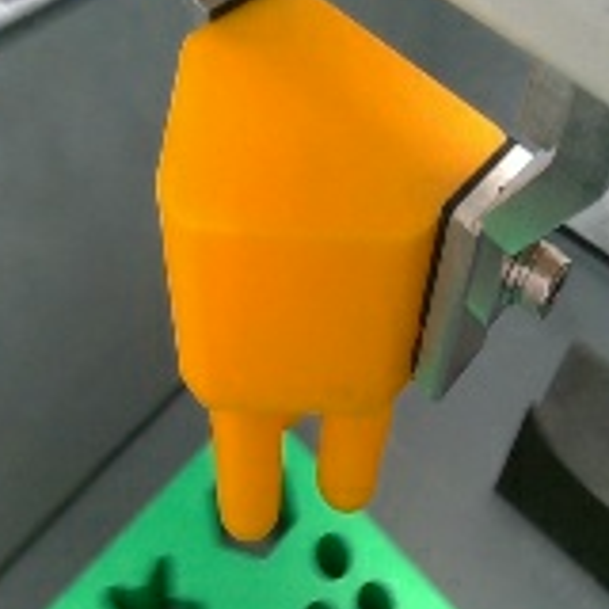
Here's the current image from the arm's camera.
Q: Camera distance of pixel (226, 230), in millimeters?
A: 104 millimeters
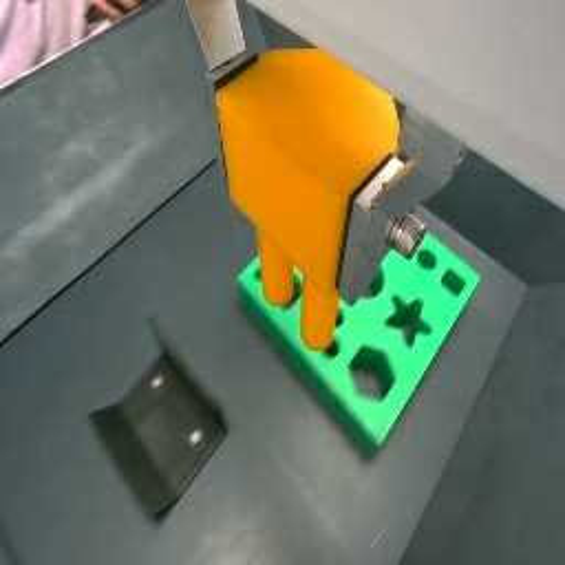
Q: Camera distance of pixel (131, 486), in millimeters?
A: 359 millimeters
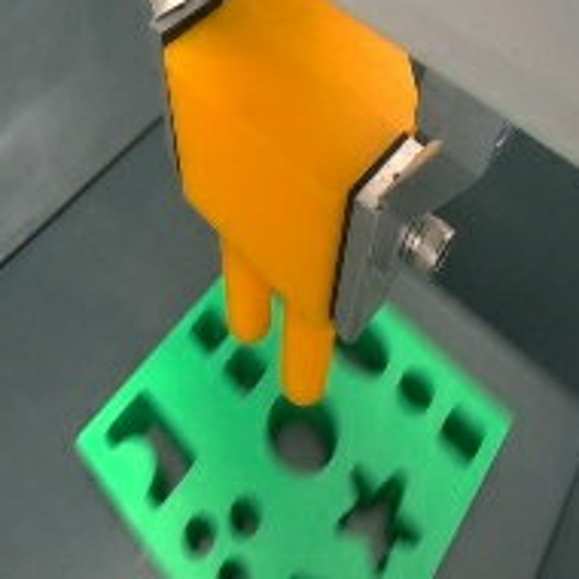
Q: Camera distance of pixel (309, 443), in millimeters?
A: 394 millimeters
